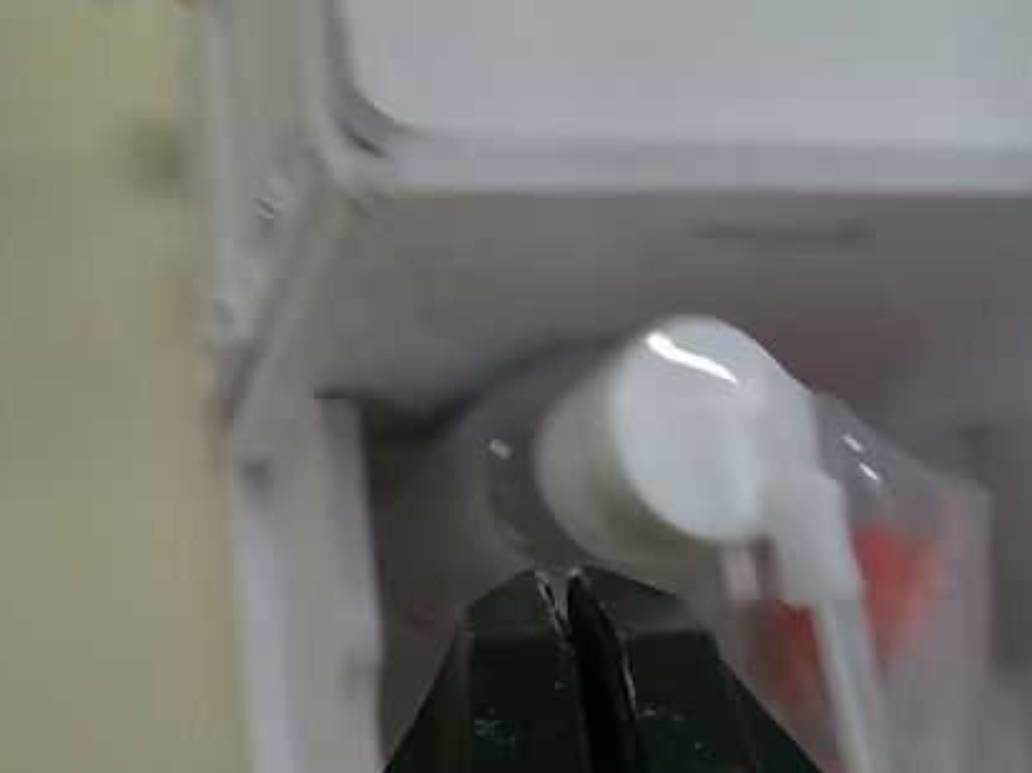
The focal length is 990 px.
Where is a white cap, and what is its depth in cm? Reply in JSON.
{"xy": [679, 450], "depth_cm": 10.0}
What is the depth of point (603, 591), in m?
0.088
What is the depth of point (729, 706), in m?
0.069
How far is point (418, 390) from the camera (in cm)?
14.0
